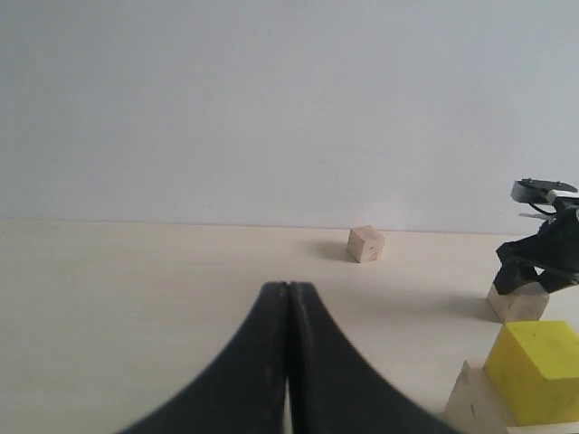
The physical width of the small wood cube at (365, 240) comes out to 0.060 m.
